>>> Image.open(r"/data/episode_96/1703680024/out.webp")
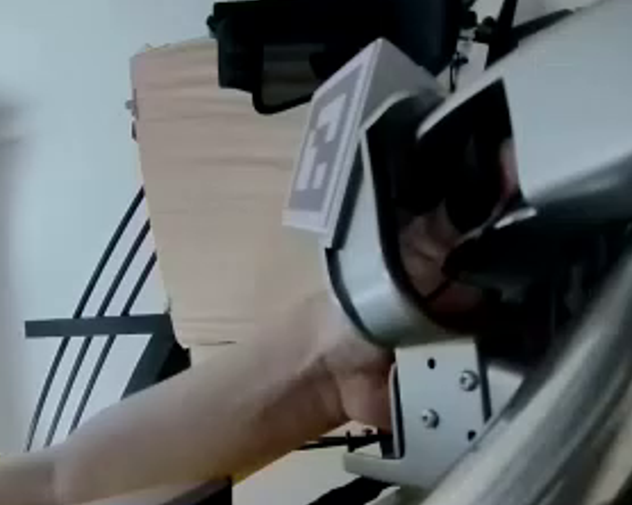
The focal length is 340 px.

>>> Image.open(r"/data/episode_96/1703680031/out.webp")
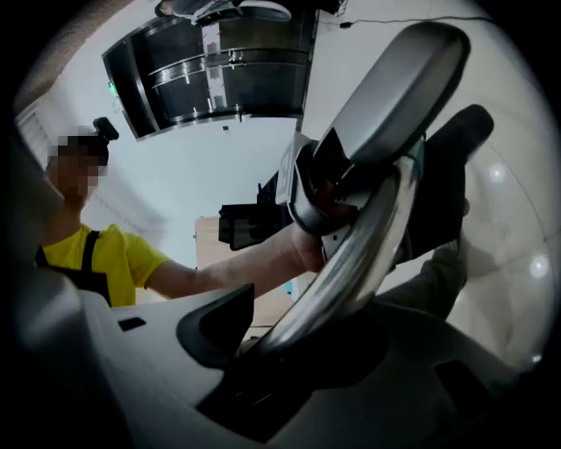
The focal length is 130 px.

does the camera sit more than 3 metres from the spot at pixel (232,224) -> Nope.
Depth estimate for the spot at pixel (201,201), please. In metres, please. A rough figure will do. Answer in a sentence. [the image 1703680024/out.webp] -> The camera is 1.8 metres from the spot at pixel (201,201).
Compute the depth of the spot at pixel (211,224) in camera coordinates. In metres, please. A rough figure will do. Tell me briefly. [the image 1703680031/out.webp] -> Looks like 1.7 metres.
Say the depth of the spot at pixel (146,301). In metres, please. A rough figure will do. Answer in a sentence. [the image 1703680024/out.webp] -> The spot at pixel (146,301) sits about 2.2 metres away.
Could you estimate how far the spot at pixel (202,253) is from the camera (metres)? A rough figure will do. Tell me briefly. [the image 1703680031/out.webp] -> Estimated at 1.7 metres.
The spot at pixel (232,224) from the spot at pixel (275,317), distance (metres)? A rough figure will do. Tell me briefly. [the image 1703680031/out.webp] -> Around 1.6 metres.
